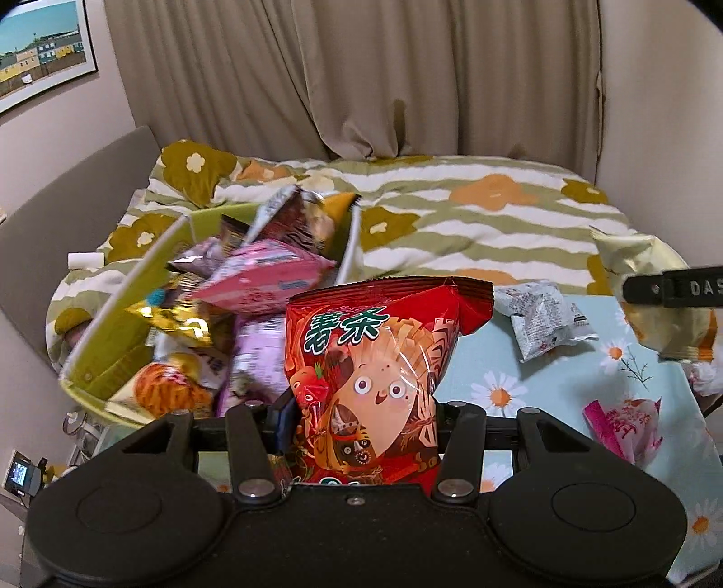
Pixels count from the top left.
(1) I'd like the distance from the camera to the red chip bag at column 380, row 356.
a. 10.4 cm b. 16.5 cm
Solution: a.
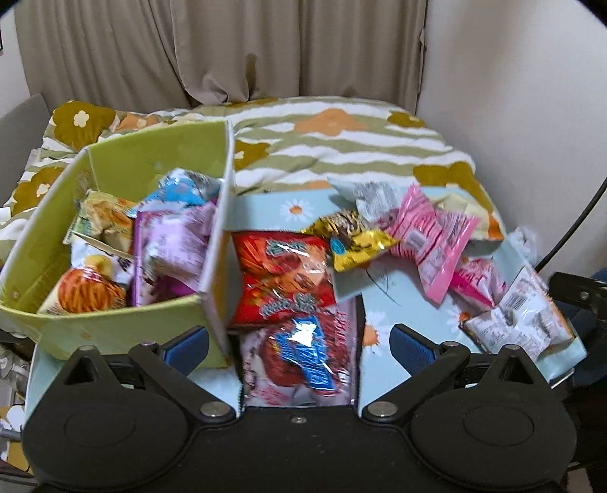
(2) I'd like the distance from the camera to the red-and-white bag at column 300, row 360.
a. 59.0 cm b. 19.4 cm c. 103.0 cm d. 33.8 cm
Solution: b.
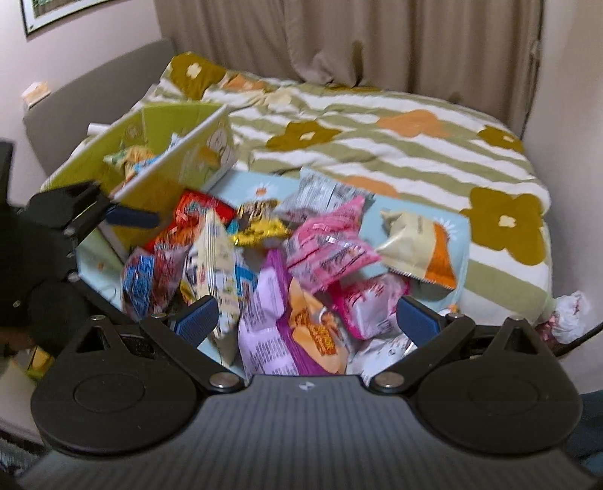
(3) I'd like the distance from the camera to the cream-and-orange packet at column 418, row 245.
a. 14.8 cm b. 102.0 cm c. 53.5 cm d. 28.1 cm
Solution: d.
